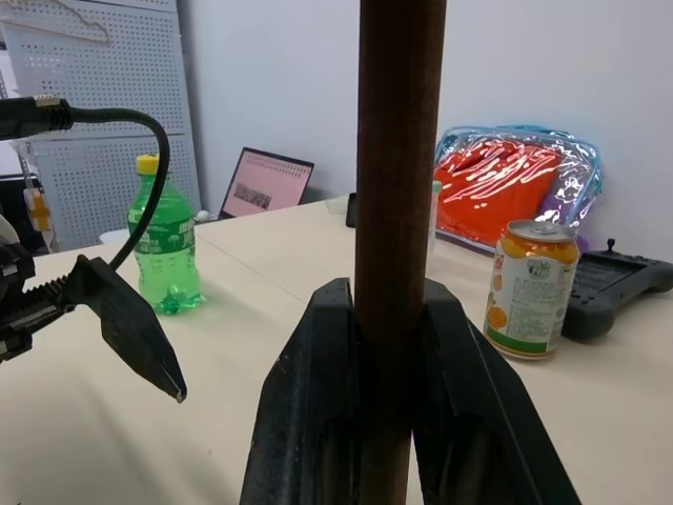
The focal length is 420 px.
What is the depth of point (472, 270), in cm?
56.8
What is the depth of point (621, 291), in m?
0.441
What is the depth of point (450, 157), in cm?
69.7
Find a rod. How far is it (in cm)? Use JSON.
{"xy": [401, 31], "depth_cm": 6.1}
